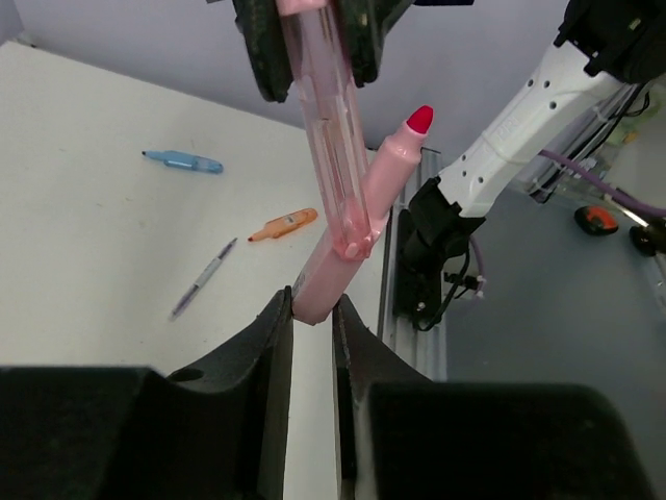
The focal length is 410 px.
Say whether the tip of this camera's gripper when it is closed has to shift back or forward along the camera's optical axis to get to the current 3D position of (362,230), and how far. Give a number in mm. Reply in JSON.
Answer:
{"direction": "back", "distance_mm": 40}

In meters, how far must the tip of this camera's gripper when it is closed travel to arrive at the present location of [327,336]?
0.376

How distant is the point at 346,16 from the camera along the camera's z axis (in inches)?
2.86

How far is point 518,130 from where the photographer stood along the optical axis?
411mm

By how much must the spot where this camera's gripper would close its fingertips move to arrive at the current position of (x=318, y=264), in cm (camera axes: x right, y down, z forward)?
(0.2, -1.4, -3.0)

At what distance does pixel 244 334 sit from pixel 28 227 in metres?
0.535

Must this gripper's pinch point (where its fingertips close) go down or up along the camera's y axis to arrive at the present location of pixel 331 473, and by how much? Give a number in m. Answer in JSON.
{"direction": "down", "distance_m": 0.213}

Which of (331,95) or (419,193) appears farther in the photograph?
(419,193)

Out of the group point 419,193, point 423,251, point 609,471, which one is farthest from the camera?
point 423,251

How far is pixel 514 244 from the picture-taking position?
71.0 centimetres

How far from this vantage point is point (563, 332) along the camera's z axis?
2.024 feet

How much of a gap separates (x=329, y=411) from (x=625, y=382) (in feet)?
1.487

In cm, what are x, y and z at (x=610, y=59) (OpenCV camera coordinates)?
(23.7, -16.4, 34.2)

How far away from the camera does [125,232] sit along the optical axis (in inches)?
20.81

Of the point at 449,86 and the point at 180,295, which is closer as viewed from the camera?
the point at 180,295

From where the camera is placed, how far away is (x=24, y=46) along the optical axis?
692 millimetres

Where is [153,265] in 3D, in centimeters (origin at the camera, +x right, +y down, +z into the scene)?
(-22.4, 1.6, 51.1)

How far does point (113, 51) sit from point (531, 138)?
719 mm

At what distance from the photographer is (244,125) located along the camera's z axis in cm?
71.3

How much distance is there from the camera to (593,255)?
0.747 m

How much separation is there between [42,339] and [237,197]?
30.4 centimetres

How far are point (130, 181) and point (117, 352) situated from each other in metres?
0.258

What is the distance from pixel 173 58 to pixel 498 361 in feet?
2.408

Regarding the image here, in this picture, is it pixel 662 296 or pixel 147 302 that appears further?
pixel 662 296

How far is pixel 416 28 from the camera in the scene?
2.062 feet

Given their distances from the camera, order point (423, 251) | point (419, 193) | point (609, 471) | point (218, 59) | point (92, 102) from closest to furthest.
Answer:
point (609, 471) → point (419, 193) → point (423, 251) → point (92, 102) → point (218, 59)

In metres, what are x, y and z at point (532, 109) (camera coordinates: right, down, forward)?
(0.198, -0.141, 0.399)
